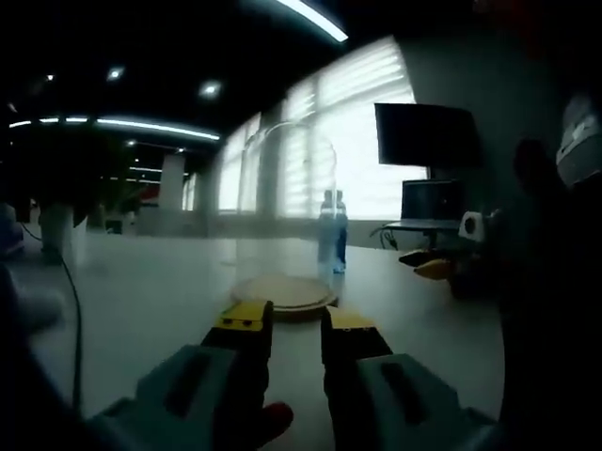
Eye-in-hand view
Can you tell how far the dark monitor at (425, 136) is from the camera?
Answer:
approx. 85.9 cm
distance from point (277, 356) to the dark monitor at (425, 136)?
Answer:
approx. 113.2 cm
quick q: point (395, 315) under 46 cm from the cam?
Answer:
yes
What's the distance to point (356, 287) from the camera position?
Answer:
approx. 37.9 cm
What distance separates point (330, 74) from the camera?
Answer:
approx. 189.8 cm
